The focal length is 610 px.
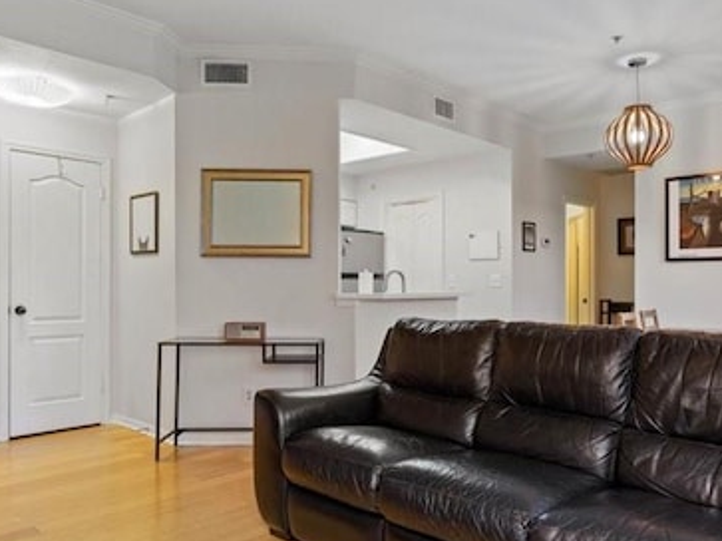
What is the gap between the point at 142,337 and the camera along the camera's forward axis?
4818mm

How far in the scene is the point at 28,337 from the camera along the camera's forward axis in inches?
186

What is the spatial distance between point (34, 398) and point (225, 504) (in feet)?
7.54

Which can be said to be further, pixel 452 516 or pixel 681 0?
pixel 681 0

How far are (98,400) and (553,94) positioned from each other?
458 centimetres

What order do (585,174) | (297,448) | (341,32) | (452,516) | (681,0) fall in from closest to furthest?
(452,516)
(297,448)
(681,0)
(341,32)
(585,174)

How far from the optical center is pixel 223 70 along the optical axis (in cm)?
445

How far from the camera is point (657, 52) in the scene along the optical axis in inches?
169

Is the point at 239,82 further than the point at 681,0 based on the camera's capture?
Yes

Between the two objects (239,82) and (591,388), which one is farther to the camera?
(239,82)

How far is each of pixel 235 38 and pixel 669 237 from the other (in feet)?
13.1

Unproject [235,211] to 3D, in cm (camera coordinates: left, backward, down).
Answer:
(86, -445, -41)

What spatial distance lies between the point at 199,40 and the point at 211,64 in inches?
6.6

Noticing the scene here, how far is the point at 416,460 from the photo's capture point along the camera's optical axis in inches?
91.3

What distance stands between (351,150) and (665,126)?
3.44 m

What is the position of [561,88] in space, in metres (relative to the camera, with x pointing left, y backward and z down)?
(-1.73, -5.15, -1.55)

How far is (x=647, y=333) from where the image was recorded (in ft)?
7.38

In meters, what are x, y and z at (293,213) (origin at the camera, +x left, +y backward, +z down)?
(0.46, -4.43, -0.40)

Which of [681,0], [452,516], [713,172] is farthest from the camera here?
[713,172]

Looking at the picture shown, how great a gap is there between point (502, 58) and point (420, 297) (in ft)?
6.17

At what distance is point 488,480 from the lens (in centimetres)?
203

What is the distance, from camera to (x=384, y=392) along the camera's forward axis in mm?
3058

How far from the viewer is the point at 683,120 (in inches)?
209
